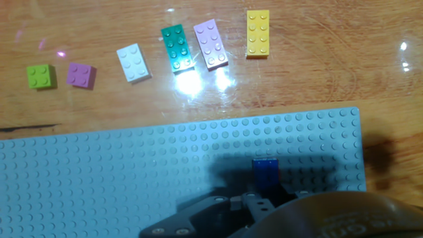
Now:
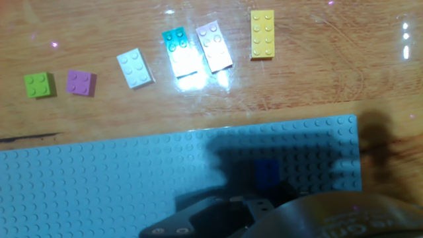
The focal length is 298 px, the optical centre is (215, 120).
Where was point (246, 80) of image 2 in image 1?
[242, 78]
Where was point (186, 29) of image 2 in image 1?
[185, 27]
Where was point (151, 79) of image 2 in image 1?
[148, 73]
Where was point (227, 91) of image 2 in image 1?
[223, 88]
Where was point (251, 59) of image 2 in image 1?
[246, 58]
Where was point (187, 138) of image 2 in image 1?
[181, 130]
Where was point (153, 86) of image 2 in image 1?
[150, 81]
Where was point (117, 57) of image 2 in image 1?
[117, 51]
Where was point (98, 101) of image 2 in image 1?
[97, 94]
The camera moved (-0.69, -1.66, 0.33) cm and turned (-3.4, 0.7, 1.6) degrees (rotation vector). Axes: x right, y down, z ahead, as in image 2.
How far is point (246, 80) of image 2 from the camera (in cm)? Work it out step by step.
In image 1: (242, 78)
Lens distortion: small
With the camera's turn undone = (242, 78) rotated by (3.4, -0.7, -1.6) degrees = (237, 59)
Disparity in y = 59 - 80 = -21 px
Pixels from centre = 59 - 120 = -61 px
Depth = (focal length × move down - pixels from centre × move ahead) / disparity = (298 × (-1.66) - (-61) × 0.33) / (-21) = (-494.68 - (-20.13)) / (-21) = -474.55 / (-21) = 22.6 cm
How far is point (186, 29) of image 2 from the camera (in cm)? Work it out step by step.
In image 1: (185, 27)
Lens distortion: small
With the camera's turn undone = (185, 27) rotated by (3.4, -0.7, -1.6) degrees = (178, 8)
Disparity in y = 8 - 29 = -21 px
Pixels from centre = 8 - 120 = -112 px
Depth = (focal length × move down - pixels from centre × move ahead) / disparity = (298 × (-1.66) - (-112) × 0.33) / (-21) = (-494.68 - (-36.96)) / (-21) = -457.72 / (-21) = 21.8 cm
